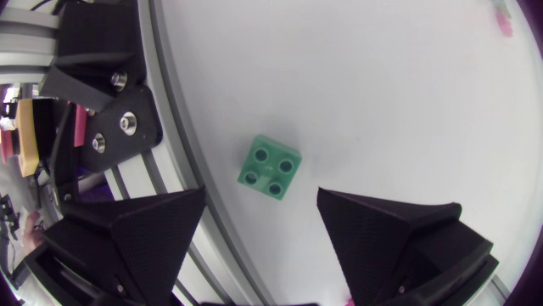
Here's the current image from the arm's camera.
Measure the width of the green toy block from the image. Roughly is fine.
3 cm.
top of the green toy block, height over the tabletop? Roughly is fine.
2 cm.
